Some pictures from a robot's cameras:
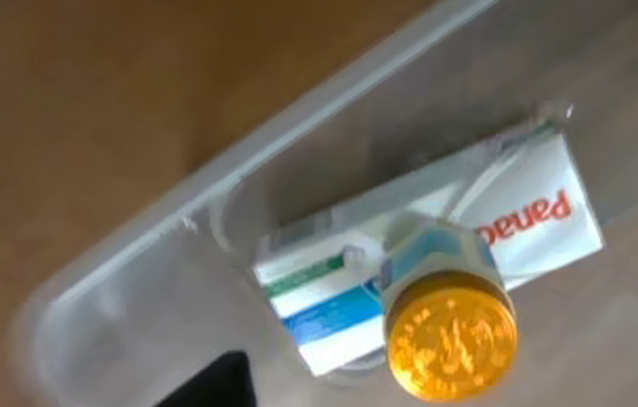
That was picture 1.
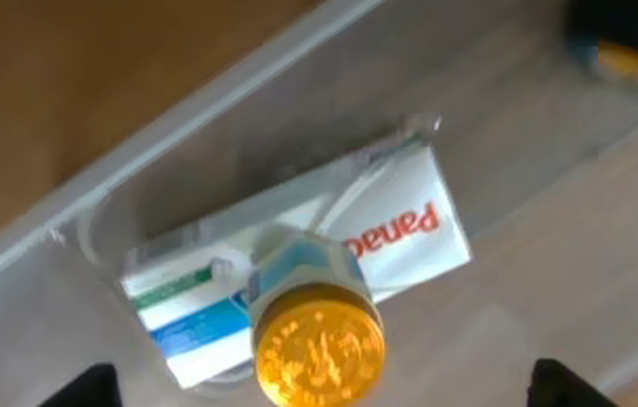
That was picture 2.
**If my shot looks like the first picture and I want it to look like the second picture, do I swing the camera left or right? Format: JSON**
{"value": "right"}

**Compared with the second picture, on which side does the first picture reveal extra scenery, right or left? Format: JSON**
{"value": "left"}

